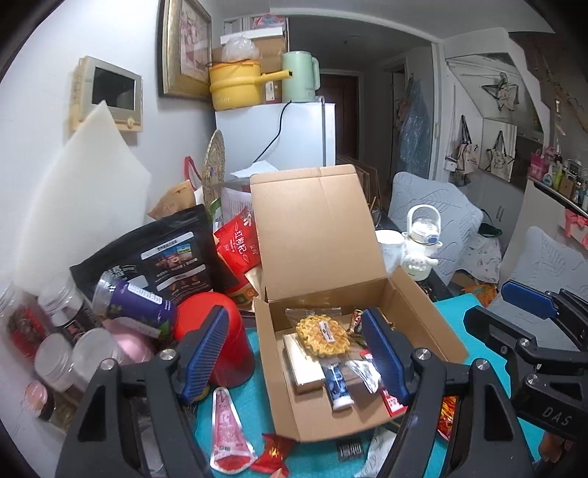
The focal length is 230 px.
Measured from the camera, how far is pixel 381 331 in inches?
3.60

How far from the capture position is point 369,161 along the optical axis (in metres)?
3.326

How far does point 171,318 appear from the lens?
257mm

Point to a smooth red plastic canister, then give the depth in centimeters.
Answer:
(237, 355), 29.4 centimeters

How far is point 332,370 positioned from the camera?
1.047ft

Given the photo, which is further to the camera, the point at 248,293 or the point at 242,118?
the point at 242,118

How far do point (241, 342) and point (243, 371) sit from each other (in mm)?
70

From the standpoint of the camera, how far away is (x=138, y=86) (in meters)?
0.335

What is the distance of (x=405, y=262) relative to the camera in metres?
0.513

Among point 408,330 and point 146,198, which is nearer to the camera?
point 408,330

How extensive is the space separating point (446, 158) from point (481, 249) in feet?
2.718

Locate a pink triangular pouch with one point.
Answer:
(228, 430)

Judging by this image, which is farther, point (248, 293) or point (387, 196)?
point (387, 196)

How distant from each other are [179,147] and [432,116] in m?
1.960

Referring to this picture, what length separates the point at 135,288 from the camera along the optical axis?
0.241 meters

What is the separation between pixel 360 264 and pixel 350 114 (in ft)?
12.264

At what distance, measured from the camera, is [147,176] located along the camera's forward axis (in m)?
0.435

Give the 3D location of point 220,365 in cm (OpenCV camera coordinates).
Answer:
(-10.3, 16.6, 28.0)

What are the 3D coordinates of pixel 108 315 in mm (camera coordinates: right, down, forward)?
(-230, 84, 203)
